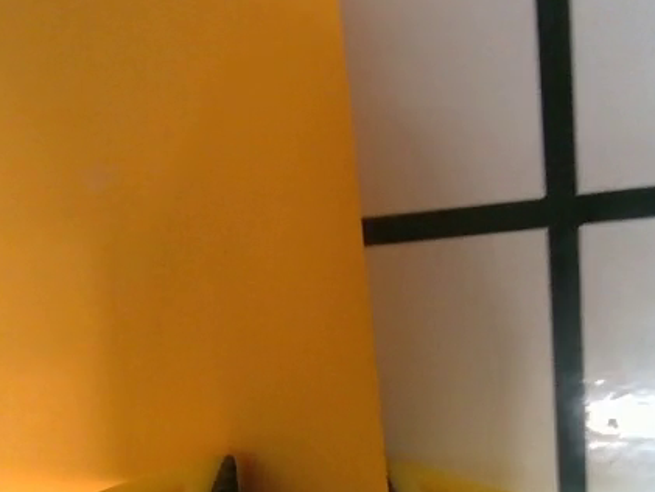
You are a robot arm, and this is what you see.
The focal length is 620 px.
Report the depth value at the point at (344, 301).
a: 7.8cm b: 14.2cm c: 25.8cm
a
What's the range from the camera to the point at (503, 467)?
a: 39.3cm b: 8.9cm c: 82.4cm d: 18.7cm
b
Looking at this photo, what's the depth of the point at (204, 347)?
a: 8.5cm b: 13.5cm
a
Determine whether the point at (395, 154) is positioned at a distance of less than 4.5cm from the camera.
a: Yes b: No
b
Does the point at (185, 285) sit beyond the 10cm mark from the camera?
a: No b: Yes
a
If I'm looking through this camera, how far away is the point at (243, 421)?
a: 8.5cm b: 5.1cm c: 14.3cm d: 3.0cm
a
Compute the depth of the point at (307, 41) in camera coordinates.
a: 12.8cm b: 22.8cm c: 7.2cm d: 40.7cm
c
